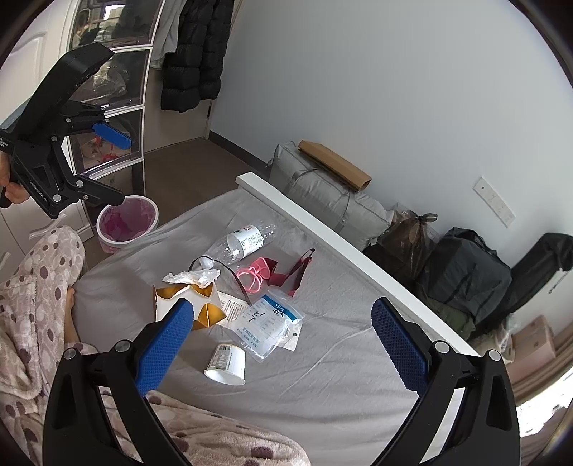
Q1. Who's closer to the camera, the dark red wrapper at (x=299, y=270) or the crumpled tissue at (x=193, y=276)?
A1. crumpled tissue

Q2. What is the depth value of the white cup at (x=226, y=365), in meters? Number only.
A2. 0.298

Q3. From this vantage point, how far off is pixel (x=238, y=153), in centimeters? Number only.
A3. 167.9

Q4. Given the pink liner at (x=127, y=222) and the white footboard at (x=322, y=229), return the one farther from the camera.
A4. pink liner

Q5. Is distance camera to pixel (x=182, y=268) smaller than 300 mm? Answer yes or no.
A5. No.

